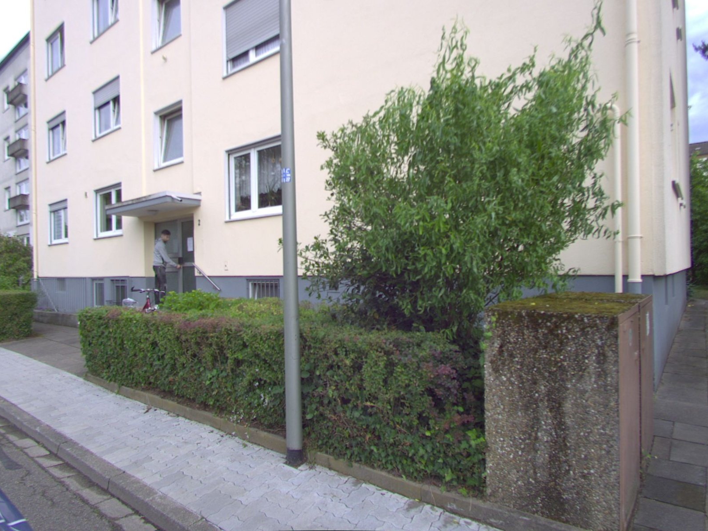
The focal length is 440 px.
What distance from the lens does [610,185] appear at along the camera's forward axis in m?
3.07

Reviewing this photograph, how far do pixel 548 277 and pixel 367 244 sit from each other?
1.44m

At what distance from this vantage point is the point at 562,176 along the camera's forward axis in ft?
8.65

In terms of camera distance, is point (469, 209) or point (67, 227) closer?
point (469, 209)

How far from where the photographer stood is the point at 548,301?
2.64 meters

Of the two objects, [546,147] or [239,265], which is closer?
[546,147]

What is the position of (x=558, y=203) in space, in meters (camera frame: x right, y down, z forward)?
(1.26, -0.37, 2.81)

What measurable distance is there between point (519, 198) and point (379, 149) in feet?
3.49

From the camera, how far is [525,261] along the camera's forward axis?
2812 millimetres

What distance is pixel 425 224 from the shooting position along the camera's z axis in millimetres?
2819

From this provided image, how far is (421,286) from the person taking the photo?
3.74m

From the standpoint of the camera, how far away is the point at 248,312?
5167 millimetres

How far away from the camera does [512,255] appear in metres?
2.77

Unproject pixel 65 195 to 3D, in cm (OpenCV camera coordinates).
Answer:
(-918, -216, 1358)

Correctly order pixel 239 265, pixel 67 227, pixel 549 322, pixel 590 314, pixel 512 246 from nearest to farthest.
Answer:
pixel 590 314
pixel 512 246
pixel 549 322
pixel 239 265
pixel 67 227

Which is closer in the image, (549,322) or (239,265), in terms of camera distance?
(549,322)

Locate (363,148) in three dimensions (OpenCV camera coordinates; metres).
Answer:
(0.06, -0.84, 3.29)

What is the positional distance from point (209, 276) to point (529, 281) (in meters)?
7.20

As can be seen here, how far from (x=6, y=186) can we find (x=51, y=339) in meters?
21.2

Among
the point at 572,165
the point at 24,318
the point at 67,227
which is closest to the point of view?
the point at 572,165

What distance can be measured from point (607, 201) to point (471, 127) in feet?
3.81

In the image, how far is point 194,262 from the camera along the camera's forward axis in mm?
9170

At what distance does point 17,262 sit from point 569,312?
1867 centimetres
